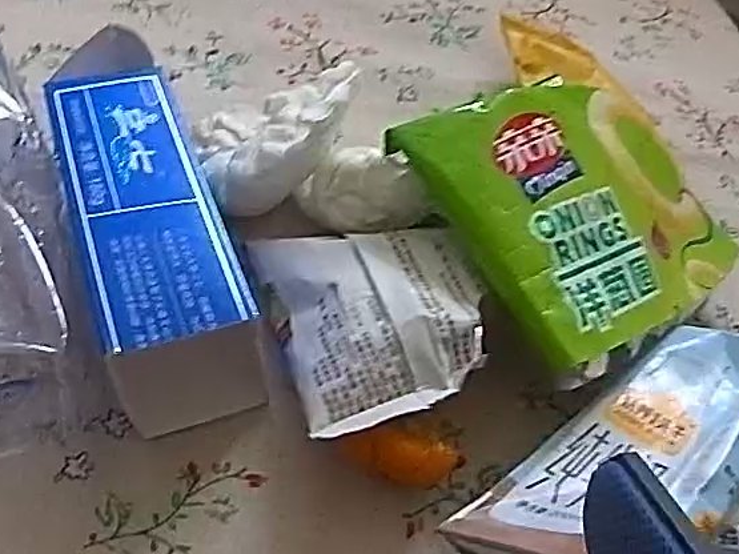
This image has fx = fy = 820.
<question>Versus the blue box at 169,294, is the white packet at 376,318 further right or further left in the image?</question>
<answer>right</answer>
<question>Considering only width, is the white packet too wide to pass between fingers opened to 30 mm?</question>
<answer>yep</answer>
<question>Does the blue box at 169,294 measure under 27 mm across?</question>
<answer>nope</answer>
